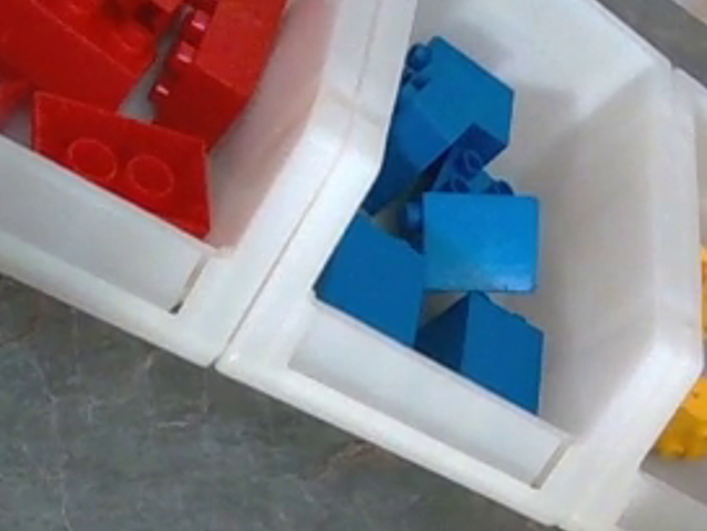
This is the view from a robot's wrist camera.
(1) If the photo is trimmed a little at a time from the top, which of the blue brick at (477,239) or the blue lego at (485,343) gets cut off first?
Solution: the blue brick
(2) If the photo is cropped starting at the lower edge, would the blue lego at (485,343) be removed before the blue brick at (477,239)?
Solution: yes
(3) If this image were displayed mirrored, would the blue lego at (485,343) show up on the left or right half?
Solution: left
